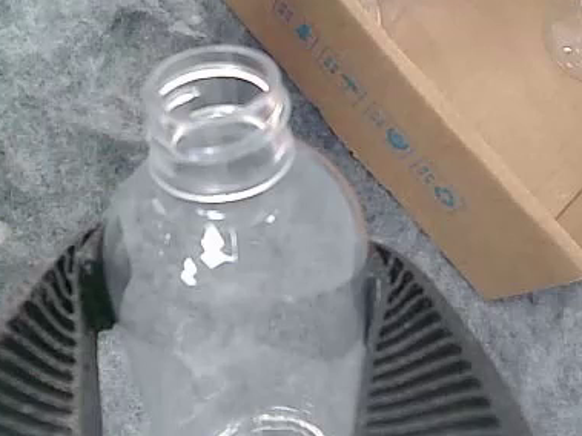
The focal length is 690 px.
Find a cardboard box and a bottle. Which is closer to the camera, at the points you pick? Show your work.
Cardboard box: at (532, 169), depth: about 25.5 cm
Bottle: at (235, 234), depth: about 11.4 cm
Comparison: 11.4 < 25.5
Closer: bottle
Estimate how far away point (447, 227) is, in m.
0.230
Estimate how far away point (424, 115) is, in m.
0.204
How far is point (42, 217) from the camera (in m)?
0.215
